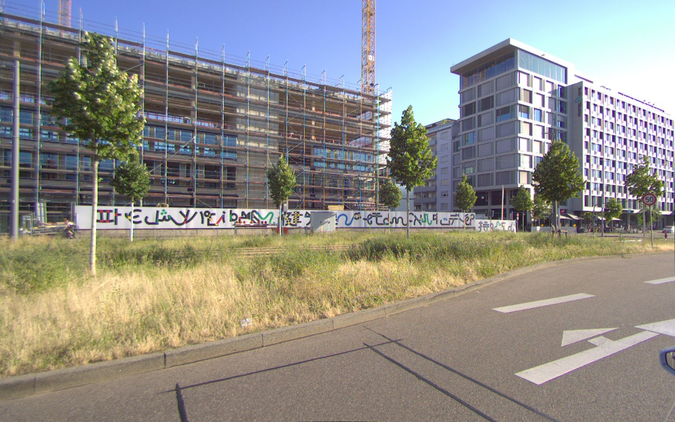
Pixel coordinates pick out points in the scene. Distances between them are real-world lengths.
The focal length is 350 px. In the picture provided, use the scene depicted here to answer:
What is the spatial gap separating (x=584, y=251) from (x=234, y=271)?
14.1 m

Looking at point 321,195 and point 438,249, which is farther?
point 321,195

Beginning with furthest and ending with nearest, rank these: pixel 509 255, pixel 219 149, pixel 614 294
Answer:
pixel 219 149, pixel 509 255, pixel 614 294

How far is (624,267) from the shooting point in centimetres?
1060

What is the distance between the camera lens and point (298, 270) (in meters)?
7.67

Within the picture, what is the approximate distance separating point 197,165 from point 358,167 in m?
22.6

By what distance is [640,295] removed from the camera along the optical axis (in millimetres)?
6696

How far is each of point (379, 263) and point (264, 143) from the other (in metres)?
40.7

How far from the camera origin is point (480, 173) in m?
73.4

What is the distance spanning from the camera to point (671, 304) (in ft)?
19.9

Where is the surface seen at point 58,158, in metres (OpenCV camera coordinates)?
(-28.92, -5.44, 35.59)

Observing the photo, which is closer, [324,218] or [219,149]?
[324,218]

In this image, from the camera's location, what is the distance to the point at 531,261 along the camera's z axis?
10.5m

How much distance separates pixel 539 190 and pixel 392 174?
10.4 m

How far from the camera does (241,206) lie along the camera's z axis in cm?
3819

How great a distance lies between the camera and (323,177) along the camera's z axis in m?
51.3

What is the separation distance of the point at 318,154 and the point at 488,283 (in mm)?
42663

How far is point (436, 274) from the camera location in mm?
7694

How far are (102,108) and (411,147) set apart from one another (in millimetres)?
9412

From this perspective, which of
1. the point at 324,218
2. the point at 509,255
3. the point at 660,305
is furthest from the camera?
the point at 324,218

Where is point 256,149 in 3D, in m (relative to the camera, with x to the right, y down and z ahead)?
(-10.92, -8.05, 45.37)

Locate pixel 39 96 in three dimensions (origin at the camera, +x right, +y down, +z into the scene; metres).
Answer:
(-6.80, -2.54, 7.84)

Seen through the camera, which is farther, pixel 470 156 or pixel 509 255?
pixel 470 156
